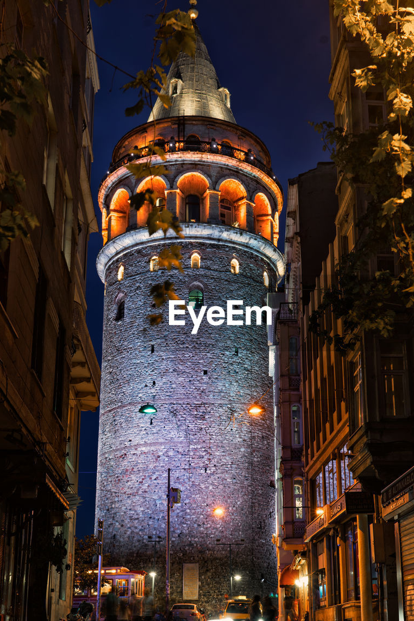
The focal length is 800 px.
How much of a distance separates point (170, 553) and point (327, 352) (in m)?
19.2

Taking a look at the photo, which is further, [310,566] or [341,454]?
[310,566]

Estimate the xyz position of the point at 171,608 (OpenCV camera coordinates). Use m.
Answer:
(-1.58, 13.41, 35.91)

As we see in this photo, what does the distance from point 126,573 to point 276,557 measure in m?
10.3

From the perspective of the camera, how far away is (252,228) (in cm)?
4843

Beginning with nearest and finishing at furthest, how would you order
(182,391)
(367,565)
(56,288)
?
(56,288) < (367,565) < (182,391)

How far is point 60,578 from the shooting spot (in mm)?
20868

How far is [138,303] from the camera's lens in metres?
45.6

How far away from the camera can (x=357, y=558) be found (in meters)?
21.5

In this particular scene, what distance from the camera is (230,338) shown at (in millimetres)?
44831

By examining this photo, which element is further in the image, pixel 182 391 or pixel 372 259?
pixel 182 391

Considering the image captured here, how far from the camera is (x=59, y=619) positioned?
65.7ft

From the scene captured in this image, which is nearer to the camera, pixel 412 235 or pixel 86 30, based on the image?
pixel 412 235

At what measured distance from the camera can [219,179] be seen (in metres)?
47.8

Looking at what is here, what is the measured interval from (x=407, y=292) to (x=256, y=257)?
37651 millimetres

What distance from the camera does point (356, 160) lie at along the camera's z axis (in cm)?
987

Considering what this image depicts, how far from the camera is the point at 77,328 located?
20586mm

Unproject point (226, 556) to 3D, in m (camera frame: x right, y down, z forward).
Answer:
(1.02, 12.70, 41.21)

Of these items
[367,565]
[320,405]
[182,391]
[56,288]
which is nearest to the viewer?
[56,288]

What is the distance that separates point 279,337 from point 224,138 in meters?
18.1

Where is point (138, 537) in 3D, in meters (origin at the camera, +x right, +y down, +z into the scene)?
(-3.56, 11.76, 41.40)

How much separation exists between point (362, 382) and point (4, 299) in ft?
30.7

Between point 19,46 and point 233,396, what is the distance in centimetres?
3362
